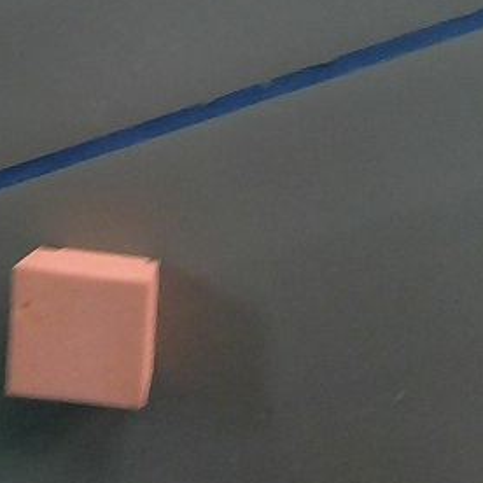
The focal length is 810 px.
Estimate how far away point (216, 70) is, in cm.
41.7
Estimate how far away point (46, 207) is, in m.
0.426
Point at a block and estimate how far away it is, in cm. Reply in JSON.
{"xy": [83, 305], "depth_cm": 36.8}
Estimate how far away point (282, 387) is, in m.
0.419
